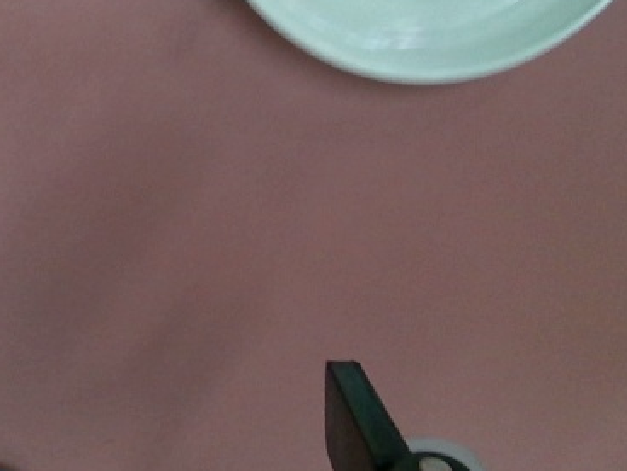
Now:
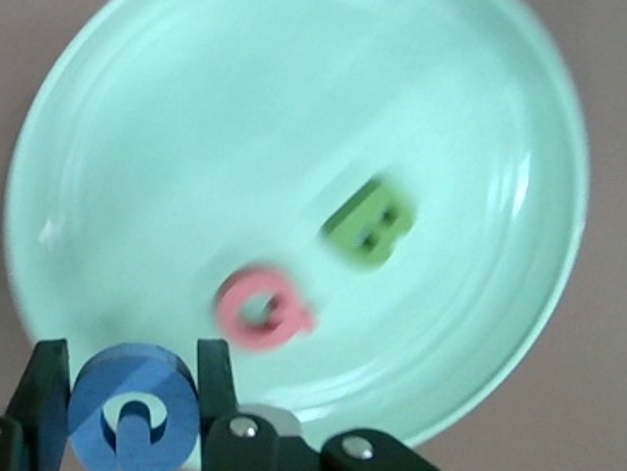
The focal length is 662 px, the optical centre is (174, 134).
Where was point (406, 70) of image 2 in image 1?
out of view
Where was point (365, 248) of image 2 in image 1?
out of view
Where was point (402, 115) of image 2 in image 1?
out of view
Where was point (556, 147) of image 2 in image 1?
out of view
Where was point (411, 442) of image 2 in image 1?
[571, 28]
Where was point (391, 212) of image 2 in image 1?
out of view
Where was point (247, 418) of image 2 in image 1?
on the gripper
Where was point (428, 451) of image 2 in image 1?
[580, 72]
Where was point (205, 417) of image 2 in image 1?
on the gripper
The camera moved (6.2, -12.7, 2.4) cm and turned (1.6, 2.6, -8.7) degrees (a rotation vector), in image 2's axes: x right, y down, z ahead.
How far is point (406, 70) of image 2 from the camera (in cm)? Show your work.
Same point in image 1: out of view, so can't triangulate
Depth ≈ 23.3 cm
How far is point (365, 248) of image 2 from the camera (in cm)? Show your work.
Same point in image 1: out of view, so can't triangulate
Depth ≈ 24.4 cm
